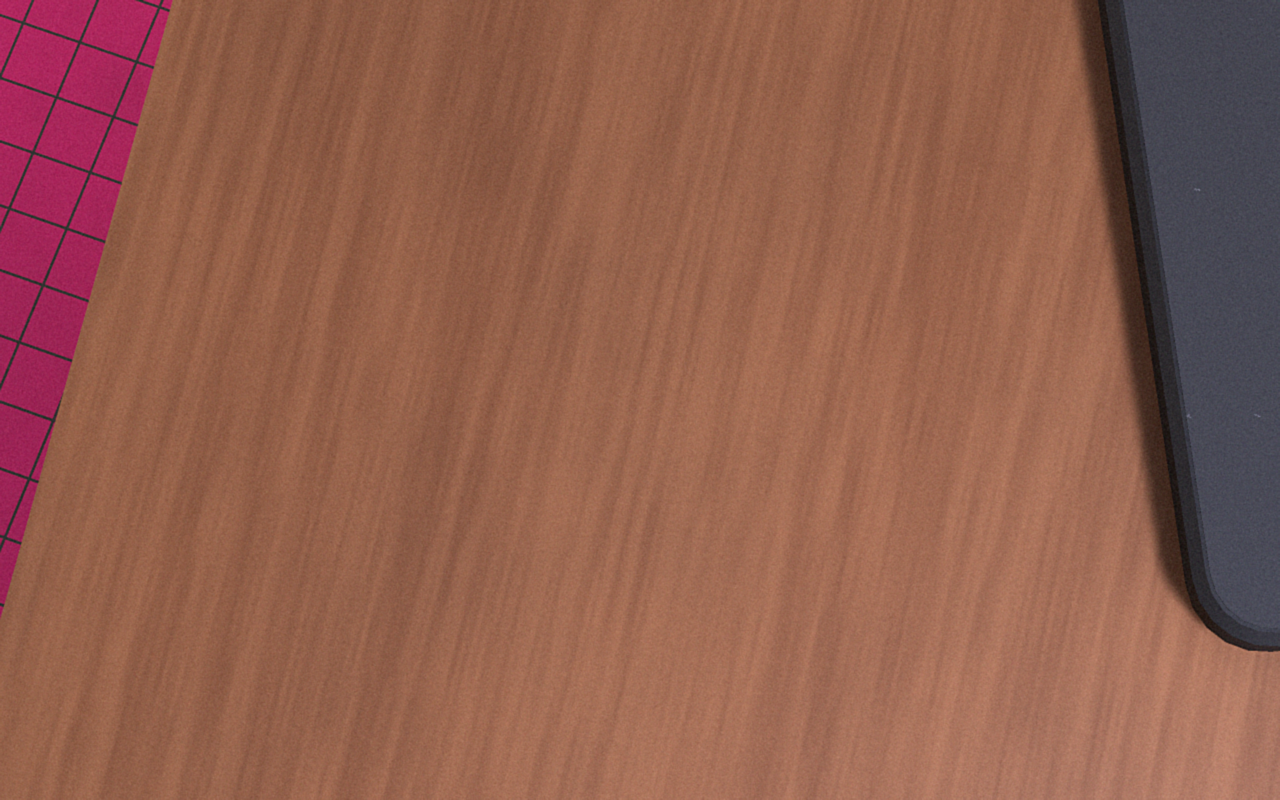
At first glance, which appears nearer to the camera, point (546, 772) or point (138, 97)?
point (546, 772)

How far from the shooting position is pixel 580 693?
0.372 m

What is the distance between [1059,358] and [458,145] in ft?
0.277

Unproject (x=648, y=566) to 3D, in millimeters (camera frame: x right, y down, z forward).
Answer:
(1, 21, 376)

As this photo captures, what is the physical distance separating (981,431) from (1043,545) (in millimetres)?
17

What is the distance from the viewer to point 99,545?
0.377m

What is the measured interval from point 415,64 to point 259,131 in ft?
0.074

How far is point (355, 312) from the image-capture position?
0.384 m

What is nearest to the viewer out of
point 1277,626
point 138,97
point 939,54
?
point 1277,626

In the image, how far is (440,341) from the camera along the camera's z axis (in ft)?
1.256

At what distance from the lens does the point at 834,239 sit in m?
0.385

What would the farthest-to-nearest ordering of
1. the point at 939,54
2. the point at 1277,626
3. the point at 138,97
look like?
the point at 138,97
the point at 939,54
the point at 1277,626

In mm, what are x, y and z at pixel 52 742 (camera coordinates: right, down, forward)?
(-75, 44, 371)

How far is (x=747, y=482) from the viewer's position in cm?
37.8

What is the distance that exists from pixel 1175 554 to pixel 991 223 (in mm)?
50

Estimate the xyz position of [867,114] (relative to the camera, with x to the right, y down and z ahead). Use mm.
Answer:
(30, -38, 389)

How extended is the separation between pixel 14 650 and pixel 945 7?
14.9 centimetres

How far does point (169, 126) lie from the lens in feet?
1.279

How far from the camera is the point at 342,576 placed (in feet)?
1.233

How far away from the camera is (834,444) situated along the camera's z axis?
0.379m

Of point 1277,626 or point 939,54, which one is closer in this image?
point 1277,626
